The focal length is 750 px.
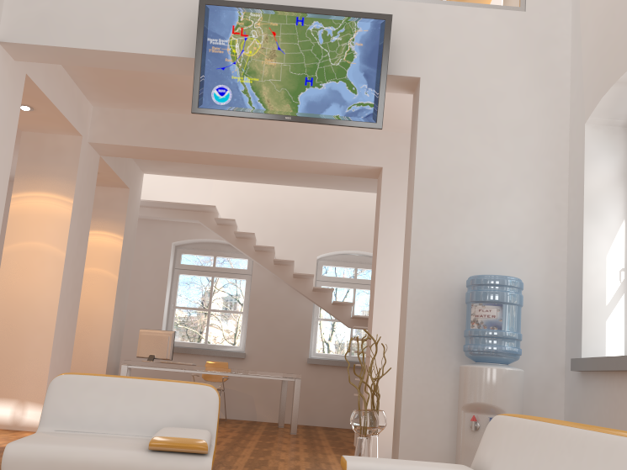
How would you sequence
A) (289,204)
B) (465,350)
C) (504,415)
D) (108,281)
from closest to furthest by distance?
(504,415) < (465,350) < (108,281) < (289,204)

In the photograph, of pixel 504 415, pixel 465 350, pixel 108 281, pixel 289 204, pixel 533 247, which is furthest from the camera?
pixel 289 204

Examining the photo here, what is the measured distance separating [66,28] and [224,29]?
1217 mm

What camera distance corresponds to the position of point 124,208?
9879mm

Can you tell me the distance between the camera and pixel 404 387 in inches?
202

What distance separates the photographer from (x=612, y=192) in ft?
16.8

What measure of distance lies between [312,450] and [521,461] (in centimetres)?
515

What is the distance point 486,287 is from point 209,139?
160 inches

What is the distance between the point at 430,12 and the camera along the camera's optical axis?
565 centimetres

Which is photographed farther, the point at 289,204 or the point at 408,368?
the point at 289,204

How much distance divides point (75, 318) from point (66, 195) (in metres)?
1.35

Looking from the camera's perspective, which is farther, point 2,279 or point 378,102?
point 2,279

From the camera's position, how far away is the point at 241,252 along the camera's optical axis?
11273 millimetres

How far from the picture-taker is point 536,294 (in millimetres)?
5276

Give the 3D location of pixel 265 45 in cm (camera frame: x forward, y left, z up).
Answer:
(537, 34, 136)

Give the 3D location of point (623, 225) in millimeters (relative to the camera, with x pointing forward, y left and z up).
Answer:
(5069, -2102, 63)

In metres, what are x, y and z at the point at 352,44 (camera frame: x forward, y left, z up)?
(5.37, -0.28, 1.37)

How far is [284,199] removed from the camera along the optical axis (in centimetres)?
1192

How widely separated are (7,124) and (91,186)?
2386 mm

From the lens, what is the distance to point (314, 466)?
6294 mm

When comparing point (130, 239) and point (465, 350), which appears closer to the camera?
point (465, 350)

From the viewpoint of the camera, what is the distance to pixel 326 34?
211 inches

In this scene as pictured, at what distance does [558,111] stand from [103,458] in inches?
158
